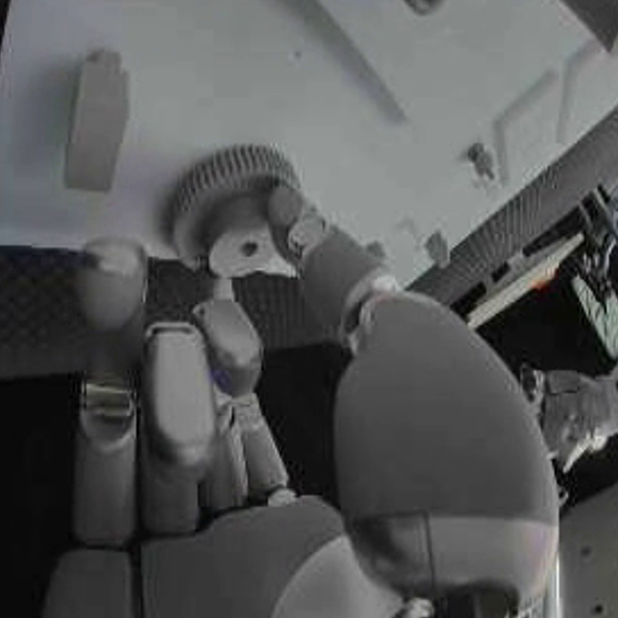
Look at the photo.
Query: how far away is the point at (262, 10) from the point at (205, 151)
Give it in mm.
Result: 47 mm
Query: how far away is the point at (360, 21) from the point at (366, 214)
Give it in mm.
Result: 125 mm
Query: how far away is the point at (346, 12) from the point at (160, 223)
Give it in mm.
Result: 99 mm
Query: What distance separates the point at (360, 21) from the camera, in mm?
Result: 76 mm
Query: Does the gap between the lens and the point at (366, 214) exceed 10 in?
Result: no
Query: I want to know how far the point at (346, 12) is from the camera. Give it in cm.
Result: 7.2 cm
